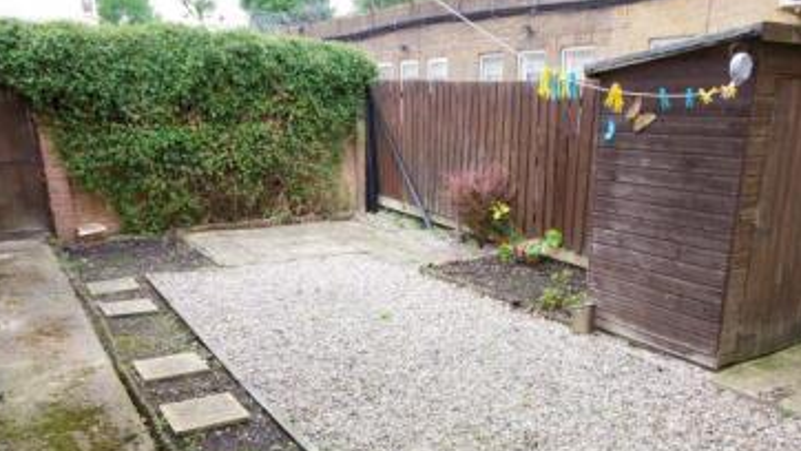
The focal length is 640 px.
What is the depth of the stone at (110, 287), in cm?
637.5
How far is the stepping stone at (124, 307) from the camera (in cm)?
568.8
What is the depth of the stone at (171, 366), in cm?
438.7
